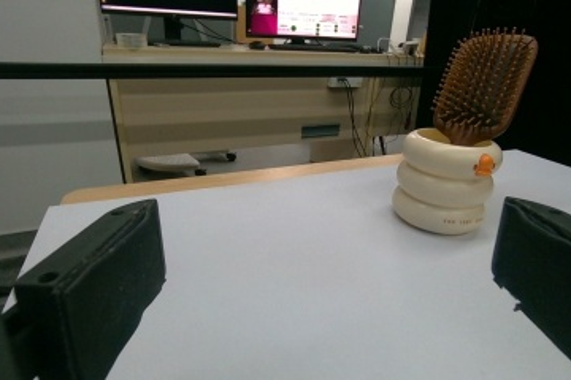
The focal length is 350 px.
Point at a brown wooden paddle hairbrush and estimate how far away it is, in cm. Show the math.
Position in the image: (492, 59)
Endpoints: (445, 71), (517, 99)
Size in the image = √((517 − 445)² + (99 − 71)²) = 77 px
Actual size ≈ 8.4 cm
Distance = focal length × actual size / size in the image = 350 × 8.4 / 77 = 38.2 cm
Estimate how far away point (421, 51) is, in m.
1.691
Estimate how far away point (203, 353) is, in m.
0.224
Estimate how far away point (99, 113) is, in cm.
124.9
